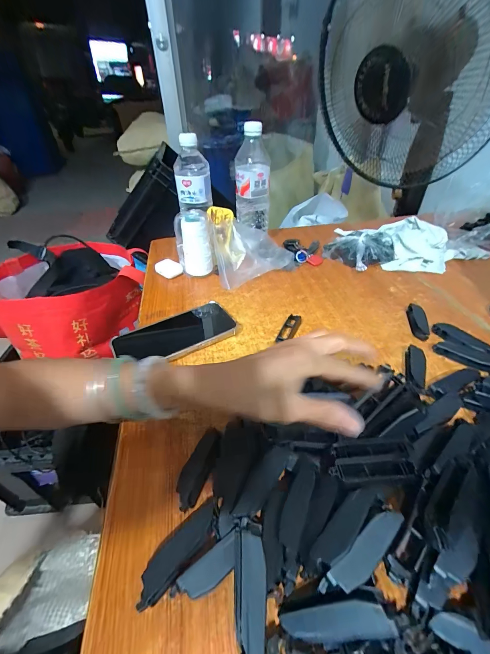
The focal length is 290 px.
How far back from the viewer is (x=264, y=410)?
21.4cm

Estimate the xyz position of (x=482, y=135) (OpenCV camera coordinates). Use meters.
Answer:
(0.452, -0.363, 0.549)

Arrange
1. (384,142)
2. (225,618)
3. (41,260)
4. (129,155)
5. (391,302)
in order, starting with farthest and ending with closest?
1. (129,155)
2. (384,142)
3. (41,260)
4. (391,302)
5. (225,618)

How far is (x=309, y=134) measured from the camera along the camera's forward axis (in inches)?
80.96

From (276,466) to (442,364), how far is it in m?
0.259

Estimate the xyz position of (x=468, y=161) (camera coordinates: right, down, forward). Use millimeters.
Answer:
(455, -336, 588)

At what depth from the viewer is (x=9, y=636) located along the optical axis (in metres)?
0.278

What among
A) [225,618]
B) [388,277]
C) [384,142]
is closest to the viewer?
[225,618]

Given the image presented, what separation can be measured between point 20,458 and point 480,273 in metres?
0.977

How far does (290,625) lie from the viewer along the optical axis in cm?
18.0

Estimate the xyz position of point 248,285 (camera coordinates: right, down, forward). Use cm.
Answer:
(0.5, -7.4, 51.6)

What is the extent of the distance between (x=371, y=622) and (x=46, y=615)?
329 millimetres

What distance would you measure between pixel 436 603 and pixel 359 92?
2.767 feet

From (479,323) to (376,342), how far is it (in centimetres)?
17.0

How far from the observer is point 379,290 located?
50.3 cm

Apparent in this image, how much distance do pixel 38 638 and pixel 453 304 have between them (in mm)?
669

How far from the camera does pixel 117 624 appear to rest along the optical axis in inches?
7.56

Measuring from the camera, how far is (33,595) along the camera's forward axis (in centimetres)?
28.0

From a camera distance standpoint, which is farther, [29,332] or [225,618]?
[29,332]

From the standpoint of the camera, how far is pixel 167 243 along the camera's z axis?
700 mm

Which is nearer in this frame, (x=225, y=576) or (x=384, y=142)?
(x=225, y=576)

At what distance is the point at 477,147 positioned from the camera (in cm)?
56.3

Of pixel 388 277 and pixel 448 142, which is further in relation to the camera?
pixel 448 142
